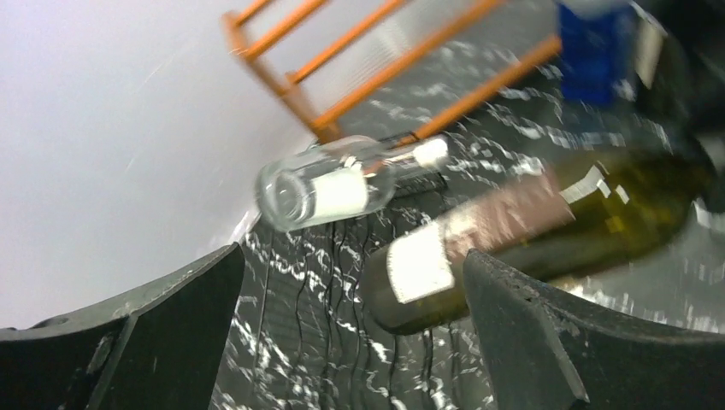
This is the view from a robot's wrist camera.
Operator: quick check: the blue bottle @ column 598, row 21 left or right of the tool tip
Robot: Right.
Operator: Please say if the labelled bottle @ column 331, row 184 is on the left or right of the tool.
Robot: Left.
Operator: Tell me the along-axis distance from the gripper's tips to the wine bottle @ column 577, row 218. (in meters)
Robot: 0.045 m.
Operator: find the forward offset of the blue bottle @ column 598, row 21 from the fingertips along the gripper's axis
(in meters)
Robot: 0.331 m.
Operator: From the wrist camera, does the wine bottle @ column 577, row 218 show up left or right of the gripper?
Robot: Right.
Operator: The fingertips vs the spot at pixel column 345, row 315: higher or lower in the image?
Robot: Higher.
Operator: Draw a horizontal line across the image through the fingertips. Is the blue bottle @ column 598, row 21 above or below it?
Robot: Above.
